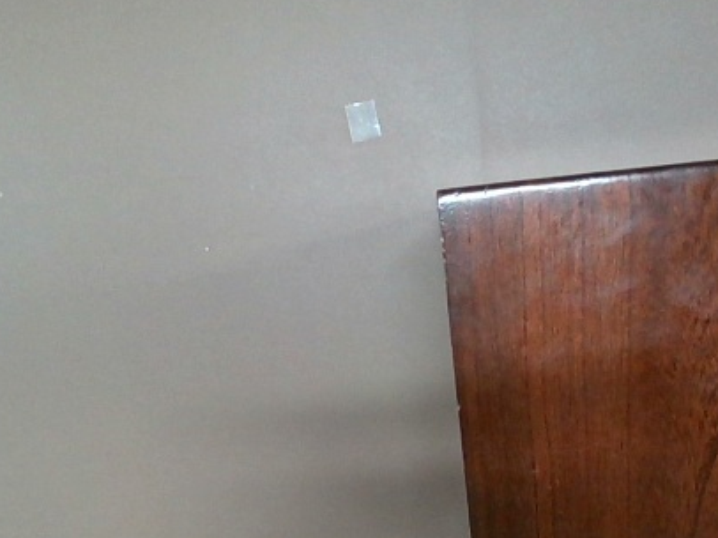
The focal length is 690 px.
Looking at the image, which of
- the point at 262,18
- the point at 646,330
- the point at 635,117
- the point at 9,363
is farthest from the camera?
the point at 9,363

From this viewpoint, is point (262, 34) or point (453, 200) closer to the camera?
point (453, 200)

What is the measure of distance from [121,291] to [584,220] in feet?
1.344

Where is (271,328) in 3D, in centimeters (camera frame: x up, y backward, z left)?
(-5.1, -58.2, 7.3)

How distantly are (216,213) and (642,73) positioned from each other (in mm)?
357

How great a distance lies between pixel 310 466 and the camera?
22.94 inches

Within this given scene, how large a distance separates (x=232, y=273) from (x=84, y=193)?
14.2cm

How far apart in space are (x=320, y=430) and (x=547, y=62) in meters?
0.350

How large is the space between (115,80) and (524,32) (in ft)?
1.085

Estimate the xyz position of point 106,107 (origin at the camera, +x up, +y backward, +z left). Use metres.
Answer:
(0.131, -0.592, 0.205)

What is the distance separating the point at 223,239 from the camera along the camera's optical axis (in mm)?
583

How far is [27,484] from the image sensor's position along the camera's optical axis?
62.1cm

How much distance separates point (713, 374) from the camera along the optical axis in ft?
1.093

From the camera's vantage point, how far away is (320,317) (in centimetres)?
57.5

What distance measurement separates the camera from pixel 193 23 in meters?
0.578

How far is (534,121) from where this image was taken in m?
0.543

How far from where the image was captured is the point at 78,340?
1.991 ft

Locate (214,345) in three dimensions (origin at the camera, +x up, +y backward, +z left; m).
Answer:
(-0.066, -0.590, 0.122)

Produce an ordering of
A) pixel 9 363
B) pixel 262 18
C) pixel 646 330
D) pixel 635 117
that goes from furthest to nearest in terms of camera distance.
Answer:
pixel 9 363, pixel 262 18, pixel 635 117, pixel 646 330

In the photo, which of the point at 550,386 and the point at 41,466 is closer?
the point at 550,386

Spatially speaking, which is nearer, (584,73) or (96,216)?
(584,73)

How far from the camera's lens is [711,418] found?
0.334m

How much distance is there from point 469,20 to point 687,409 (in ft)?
1.141
